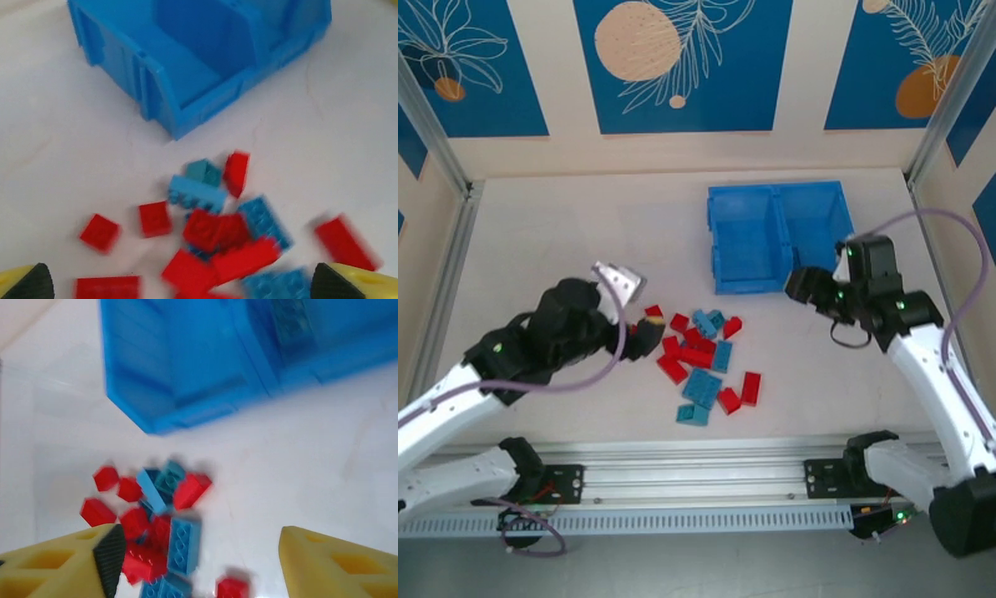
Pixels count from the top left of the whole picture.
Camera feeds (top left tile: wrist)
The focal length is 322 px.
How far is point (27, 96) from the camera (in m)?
0.45
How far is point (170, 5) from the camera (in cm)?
48.0
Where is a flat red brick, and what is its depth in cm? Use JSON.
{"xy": [107, 294], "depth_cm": 30.0}
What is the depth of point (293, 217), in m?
0.37
